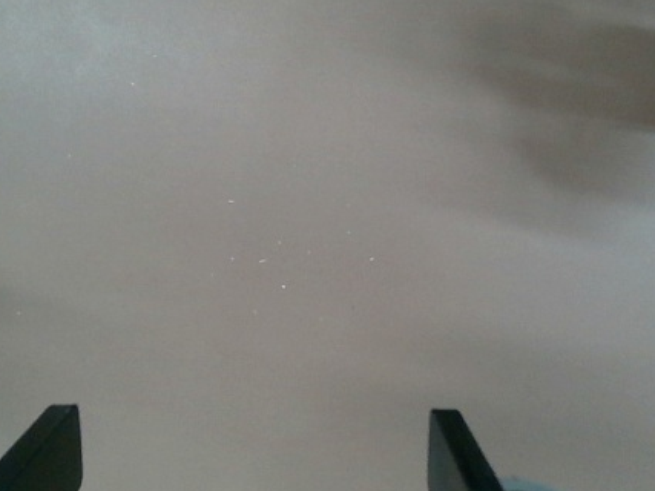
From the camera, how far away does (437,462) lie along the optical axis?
0.476ft

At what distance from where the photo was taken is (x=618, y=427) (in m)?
0.63

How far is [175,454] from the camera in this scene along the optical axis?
24.52 inches

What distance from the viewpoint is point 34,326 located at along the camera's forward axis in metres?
0.60

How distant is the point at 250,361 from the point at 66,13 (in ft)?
1.27

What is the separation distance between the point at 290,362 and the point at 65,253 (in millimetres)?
252

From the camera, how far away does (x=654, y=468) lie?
640 mm

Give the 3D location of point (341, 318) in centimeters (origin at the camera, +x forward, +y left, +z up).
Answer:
(60.4, -1.3, -7.2)

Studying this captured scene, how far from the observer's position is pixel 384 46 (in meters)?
0.56

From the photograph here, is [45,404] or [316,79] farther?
[45,404]

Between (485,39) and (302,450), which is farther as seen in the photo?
(302,450)

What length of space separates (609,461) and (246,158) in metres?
0.48

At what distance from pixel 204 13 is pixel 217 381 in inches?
14.42

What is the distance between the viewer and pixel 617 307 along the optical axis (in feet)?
2.01

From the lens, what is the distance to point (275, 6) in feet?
1.81

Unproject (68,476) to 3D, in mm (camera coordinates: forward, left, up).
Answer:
(143, 63, -56)

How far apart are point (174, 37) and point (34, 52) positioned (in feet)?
0.45

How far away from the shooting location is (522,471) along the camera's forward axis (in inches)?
25.06

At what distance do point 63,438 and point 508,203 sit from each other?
519 millimetres

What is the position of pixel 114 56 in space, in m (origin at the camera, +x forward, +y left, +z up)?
(0.556, 0.207, 0.184)
